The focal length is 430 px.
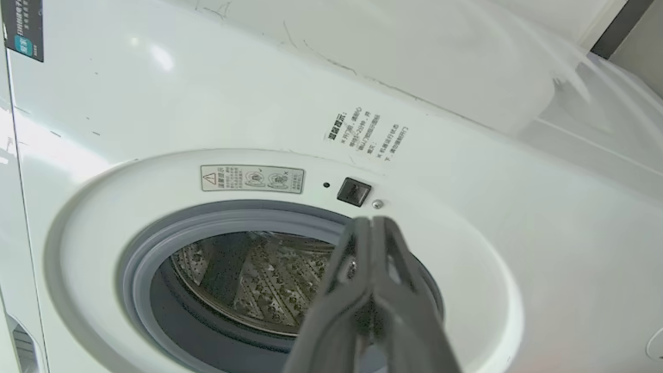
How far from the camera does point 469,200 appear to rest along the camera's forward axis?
0.310m

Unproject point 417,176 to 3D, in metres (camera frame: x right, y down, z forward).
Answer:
(0.062, -0.008, 0.301)

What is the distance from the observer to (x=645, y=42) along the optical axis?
28.75 inches

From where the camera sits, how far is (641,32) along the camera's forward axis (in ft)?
2.453

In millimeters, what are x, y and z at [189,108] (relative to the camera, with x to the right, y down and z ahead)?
(-92, -51, 287)

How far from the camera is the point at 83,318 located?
48.9cm

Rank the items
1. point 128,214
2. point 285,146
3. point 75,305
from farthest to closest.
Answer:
point 75,305 → point 128,214 → point 285,146

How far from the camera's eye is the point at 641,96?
0.624 meters

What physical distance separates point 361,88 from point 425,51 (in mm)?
117

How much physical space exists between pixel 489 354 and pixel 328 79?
0.376 meters

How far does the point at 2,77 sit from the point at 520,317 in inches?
17.96

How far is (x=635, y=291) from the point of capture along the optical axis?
14.09 inches

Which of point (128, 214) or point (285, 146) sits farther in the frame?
point (128, 214)

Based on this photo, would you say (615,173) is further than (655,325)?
No

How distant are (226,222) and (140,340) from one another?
251mm

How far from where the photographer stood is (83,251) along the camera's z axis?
0.413 metres

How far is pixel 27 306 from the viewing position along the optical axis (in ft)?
1.497

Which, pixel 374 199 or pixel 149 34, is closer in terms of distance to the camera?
pixel 149 34

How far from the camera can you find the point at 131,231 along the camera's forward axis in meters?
0.394

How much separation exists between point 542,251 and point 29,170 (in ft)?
1.344

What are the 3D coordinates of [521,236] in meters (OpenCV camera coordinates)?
(0.152, 0.040, 0.327)

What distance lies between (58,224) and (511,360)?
460mm

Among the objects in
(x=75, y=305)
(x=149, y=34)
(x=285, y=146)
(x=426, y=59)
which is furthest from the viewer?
(x=75, y=305)
